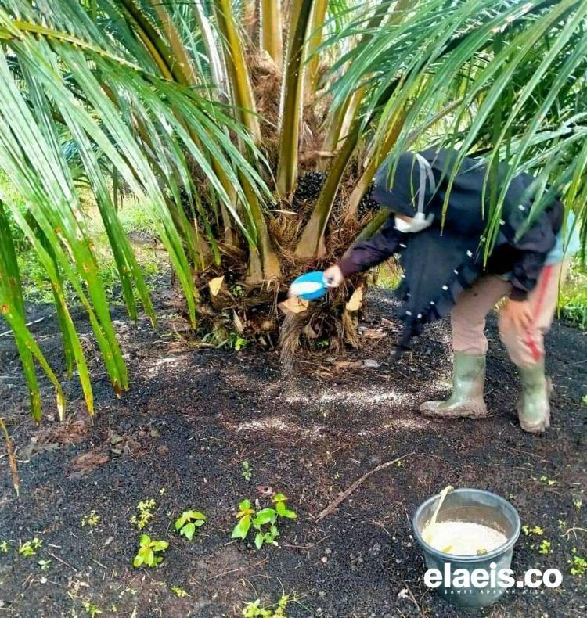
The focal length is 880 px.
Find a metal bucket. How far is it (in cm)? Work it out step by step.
Pixel: (487, 561)
Edges: (469, 489), (472, 606)
Span in the image = √((472 − 469)² + (606 − 489)²) = 117 px
Actual span ≈ 37.9 cm
Depth = focal length × actual span ÷ span in the image = 880 × 37.9 ÷ 117 = 285.1 cm
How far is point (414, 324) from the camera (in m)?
3.361
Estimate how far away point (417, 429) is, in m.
3.570
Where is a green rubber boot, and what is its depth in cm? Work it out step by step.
Pixel: (534, 399)
Edges: (534, 364), (534, 432)
Span in the image = 432 − 364 = 68 px
Actual span ≈ 27.1 cm
Depth = focal length × actual span ÷ span in the image = 880 × 27.1 ÷ 68 = 350.7 cm
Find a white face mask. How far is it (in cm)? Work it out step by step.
Pixel: (414, 223)
Edges: (395, 228), (433, 218)
Span in the image = √((433 − 395)² + (228 − 218)²) = 39 px
Actual span ≈ 14.4 cm
Depth = focal length × actual span ÷ span in the image = 880 × 14.4 ÷ 39 = 324.9 cm
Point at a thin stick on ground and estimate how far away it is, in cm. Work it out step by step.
Pixel: (355, 486)
Edges: (316, 517), (413, 450)
Span in the image = √((413 − 316)² + (517 − 450)²) = 118 px
Actual span ≈ 42.5 cm
Depth = focal length × actual span ÷ span in the image = 880 × 42.5 ÷ 118 = 316.9 cm
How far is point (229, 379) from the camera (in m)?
3.965
